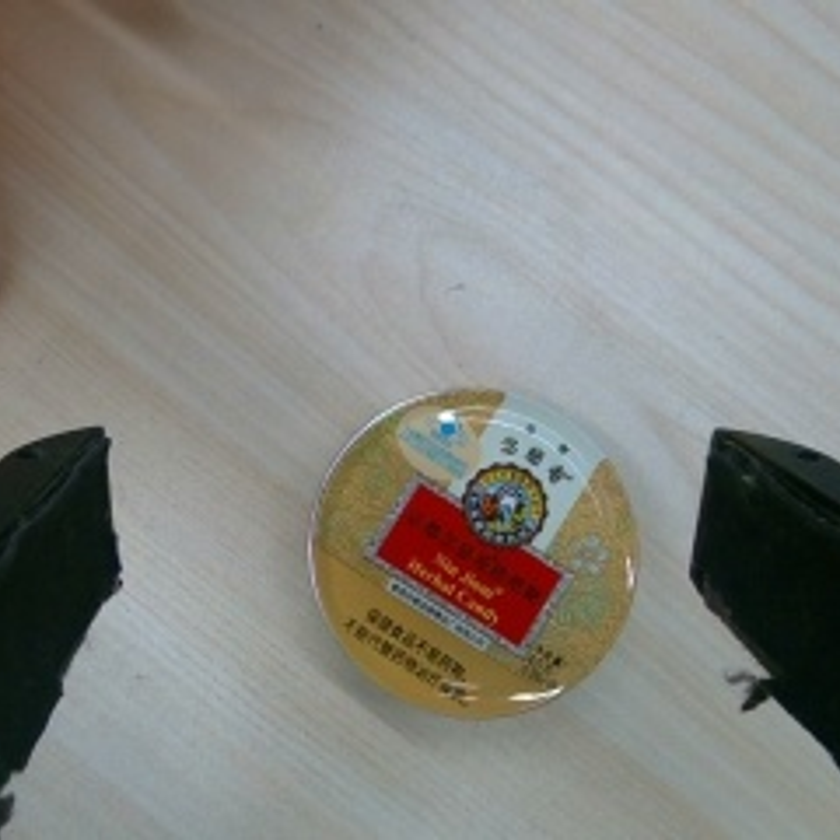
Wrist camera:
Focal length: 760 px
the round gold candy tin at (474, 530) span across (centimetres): 7
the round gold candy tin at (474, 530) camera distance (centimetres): 16
